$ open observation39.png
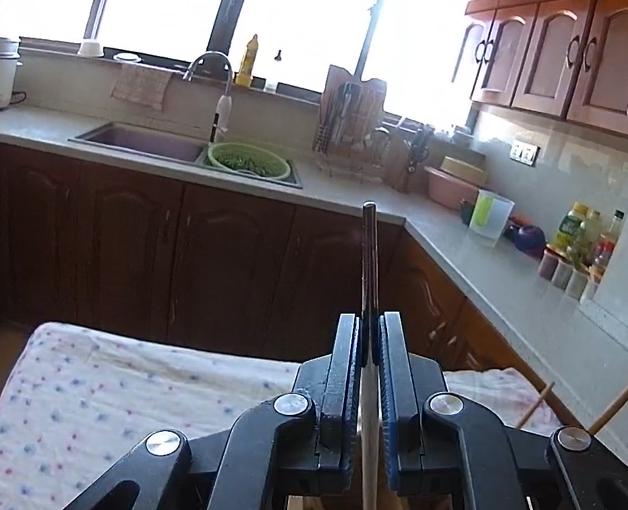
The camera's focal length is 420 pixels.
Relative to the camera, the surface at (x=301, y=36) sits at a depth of 5.6ft.
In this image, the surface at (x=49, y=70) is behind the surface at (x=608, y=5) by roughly 2.2ft.
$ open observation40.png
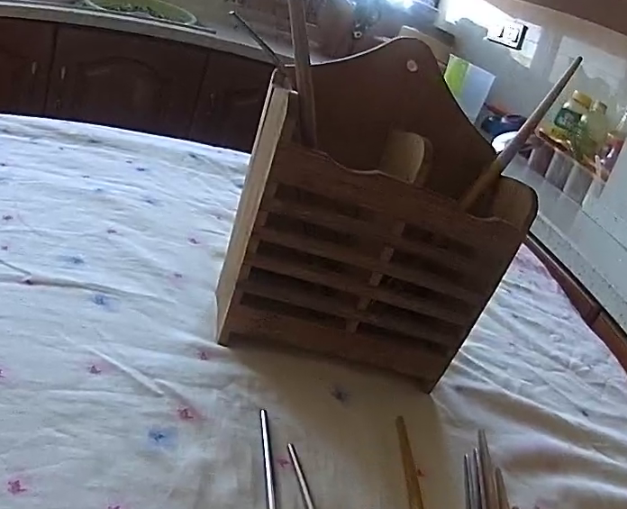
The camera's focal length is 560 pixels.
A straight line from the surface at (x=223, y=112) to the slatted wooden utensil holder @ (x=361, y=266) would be 3.6ft long.
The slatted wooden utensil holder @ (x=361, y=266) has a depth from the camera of 0.9ft.
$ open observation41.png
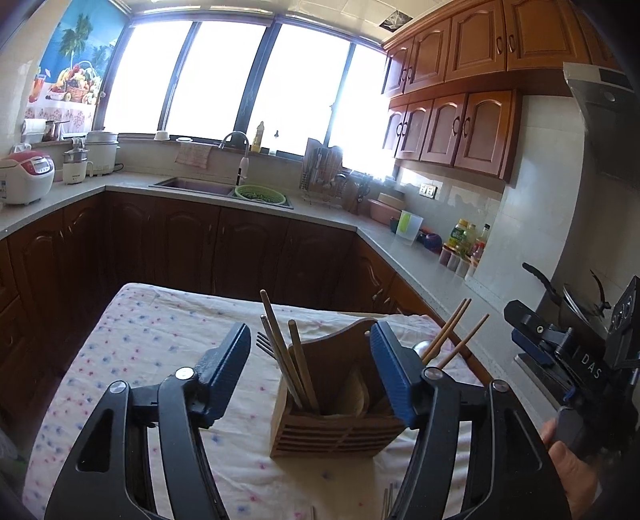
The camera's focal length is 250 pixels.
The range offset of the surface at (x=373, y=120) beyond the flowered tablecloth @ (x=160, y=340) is 4.5ft.
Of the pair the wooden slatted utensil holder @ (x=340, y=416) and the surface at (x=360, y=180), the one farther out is the surface at (x=360, y=180).
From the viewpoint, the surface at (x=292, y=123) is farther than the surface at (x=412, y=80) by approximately 1.9ft.
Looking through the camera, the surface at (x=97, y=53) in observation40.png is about 3.8ft away.
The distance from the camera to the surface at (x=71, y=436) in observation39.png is 1.2ft.
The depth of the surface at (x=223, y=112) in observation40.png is 4.3ft.
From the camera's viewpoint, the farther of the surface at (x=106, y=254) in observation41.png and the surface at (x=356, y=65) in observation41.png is the surface at (x=356, y=65) in observation41.png.
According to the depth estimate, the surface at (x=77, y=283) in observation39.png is 4.2ft from the camera.
